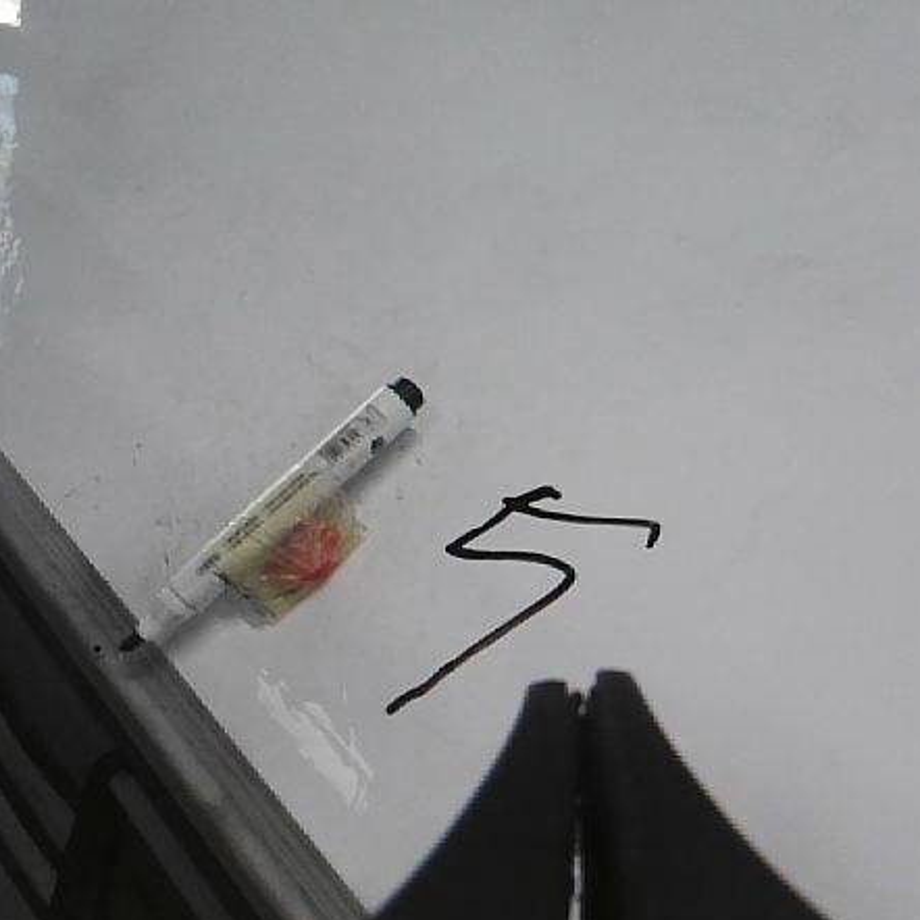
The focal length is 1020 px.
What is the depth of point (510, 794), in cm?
8.7
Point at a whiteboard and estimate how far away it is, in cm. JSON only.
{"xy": [856, 292], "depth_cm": 36.8}
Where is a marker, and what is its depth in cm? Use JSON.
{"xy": [379, 421], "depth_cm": 36.1}
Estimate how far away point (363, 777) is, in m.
0.319
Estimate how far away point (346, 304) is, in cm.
42.7
